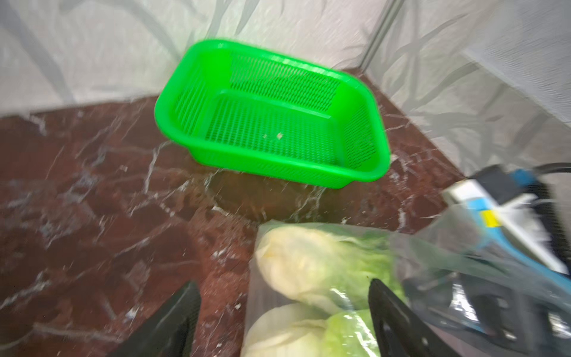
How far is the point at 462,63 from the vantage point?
51.6cm

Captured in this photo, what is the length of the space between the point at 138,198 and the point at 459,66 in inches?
30.53

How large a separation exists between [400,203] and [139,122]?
54.4cm

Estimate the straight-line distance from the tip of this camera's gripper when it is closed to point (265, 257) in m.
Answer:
0.177

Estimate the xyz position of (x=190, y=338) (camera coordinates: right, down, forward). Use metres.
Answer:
(-0.041, 0.066, 0.087)

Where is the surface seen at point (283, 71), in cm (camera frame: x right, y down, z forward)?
(-0.2, -21.7, 43.9)

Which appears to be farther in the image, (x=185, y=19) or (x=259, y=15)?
(x=259, y=15)

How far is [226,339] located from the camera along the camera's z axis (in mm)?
246

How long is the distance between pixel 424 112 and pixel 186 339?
2.489 ft

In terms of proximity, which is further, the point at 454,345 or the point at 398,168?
the point at 398,168

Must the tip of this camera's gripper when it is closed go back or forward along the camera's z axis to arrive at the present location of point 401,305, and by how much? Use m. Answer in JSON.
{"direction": "back", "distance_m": 0.021}

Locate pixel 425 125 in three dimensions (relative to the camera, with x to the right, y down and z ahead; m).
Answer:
(0.440, -0.152, 0.625)

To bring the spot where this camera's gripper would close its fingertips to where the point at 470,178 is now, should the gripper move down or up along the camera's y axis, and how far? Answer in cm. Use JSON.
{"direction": "up", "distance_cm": 5.0}

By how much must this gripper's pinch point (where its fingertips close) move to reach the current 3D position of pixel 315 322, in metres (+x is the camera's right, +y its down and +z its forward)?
(0.031, 0.087, 0.107)

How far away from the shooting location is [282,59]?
423 millimetres

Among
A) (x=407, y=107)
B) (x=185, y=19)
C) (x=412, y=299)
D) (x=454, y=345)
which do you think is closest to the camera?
(x=454, y=345)

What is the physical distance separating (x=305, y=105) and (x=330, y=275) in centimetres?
37.8

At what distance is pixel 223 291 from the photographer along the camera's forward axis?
0.271 metres

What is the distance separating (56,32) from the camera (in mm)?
313

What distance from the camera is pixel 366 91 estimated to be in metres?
0.437

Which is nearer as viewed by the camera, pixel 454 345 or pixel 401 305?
pixel 401 305

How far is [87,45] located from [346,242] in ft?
1.677

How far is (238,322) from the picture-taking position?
0.843ft

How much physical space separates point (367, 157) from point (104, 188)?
0.435 metres

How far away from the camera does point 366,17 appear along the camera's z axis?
602 mm

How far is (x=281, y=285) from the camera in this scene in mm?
246

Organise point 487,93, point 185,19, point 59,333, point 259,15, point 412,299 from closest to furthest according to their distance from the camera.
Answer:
point 412,299
point 59,333
point 185,19
point 259,15
point 487,93
